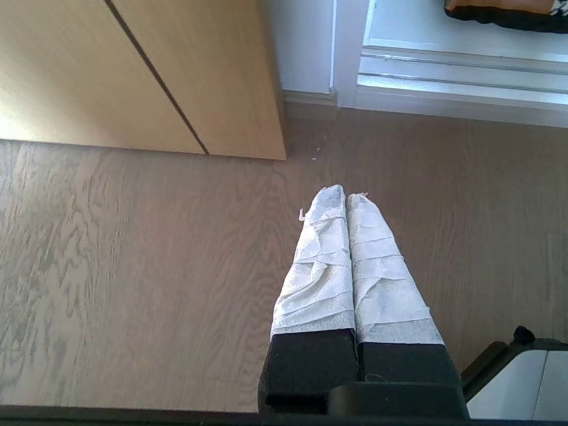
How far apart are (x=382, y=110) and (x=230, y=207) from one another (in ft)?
1.270

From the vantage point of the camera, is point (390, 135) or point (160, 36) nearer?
point (160, 36)

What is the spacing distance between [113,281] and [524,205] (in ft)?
2.718

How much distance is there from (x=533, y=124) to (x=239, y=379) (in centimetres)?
79.1

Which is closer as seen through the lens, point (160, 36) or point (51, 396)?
point (160, 36)

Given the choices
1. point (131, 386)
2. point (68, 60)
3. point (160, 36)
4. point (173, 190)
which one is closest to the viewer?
point (160, 36)

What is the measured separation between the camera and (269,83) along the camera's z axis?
1.755 ft

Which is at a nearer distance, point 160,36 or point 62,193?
point 160,36

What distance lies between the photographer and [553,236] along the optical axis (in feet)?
2.391

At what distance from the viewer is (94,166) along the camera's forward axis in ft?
2.716

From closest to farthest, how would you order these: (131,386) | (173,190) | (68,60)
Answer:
1. (68,60)
2. (131,386)
3. (173,190)

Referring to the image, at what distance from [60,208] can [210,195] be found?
0.305 metres

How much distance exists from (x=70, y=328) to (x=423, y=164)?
0.763 meters

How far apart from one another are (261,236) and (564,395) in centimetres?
53.0

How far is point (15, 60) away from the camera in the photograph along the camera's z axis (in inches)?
21.64

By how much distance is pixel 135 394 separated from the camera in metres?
0.700

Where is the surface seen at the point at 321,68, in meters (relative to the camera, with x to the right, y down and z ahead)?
(0.069, -0.261, 0.697)

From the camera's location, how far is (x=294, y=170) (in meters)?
0.803

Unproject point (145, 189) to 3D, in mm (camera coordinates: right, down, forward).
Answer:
(-282, -48, 809)

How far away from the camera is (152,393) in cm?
69.8

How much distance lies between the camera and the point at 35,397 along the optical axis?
2.340 feet

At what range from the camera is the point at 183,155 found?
0.825m

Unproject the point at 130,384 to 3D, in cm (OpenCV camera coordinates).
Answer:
(-27.7, 31.0, 70.5)
